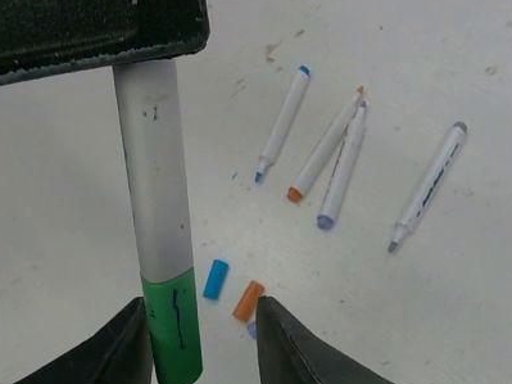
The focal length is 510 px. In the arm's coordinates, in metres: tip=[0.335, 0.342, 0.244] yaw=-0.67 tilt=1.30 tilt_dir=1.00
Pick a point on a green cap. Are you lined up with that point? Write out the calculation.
Green cap: at (170, 299)
Going straight down, the gripper lands at: (203, 285)
Offset right in the image ~ 0.006 m (measured parallel to the ground, though from here the point appears left of the landing spot)
Offset up in the image ~ -0.013 m
Image right, in the arm's axes = (cos(yaw), sin(yaw)) = (cos(-0.67), sin(-0.67)) = (0.784, -0.621)
Image up, in the arm's axes = (-sin(yaw), cos(yaw)) = (0.621, 0.784)
Move = offset right * image right + offset up * image up = 0.006 * (0.784, -0.621) + (-0.013) * (0.621, 0.784) = (-0.003, -0.014) m
New position = tip + move = (0.335, 0.342) + (-0.003, -0.014) = (0.332, 0.328) m
Distance to move = sqrt((-0.003)**2 + (-0.014)**2) = 0.014 m
Lined up (within 0.02 m)? 0.014 < 0.02, so yes
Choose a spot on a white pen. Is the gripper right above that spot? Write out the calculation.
White pen: at (435, 172)
Going straight down, the gripper lands at: (203, 285)
Offset right in the image ~ 0.101 m
Offset up in the image ~ 0.137 m
Image right, in the arm's axes = (cos(yaw), sin(yaw)) = (cos(-0.67), sin(-0.67)) = (0.784, -0.621)
Image up, in the arm's axes = (-sin(yaw), cos(yaw)) = (0.621, 0.784)
Move = offset right * image right + offset up * image up = 0.101 * (0.784, -0.621) + 0.137 * (0.621, 0.784) = (0.164, 0.045) m
New position = tip + move = (0.335, 0.342) + (0.164, 0.045) = (0.499, 0.387) m
Distance to move = sqrt(0.164**2 + 0.045**2) = 0.170 m
Lined up (within 0.02 m)? 0.170 >= 0.02, so no
